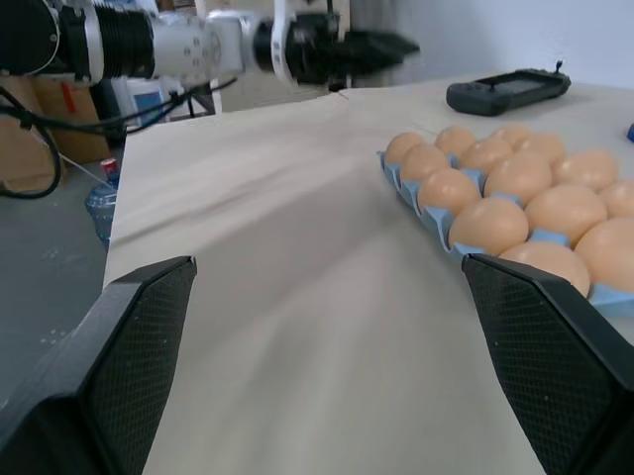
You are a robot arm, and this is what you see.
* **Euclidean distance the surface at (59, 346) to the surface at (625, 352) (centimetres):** 8.8
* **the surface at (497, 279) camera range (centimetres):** 8.8
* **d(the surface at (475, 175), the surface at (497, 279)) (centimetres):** 21.6
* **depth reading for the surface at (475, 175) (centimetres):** 28.2
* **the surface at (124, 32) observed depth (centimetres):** 30.4
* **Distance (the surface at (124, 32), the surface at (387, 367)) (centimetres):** 31.2
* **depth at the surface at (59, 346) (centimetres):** 6.1
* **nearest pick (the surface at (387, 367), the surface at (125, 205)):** surface at (387, 367)
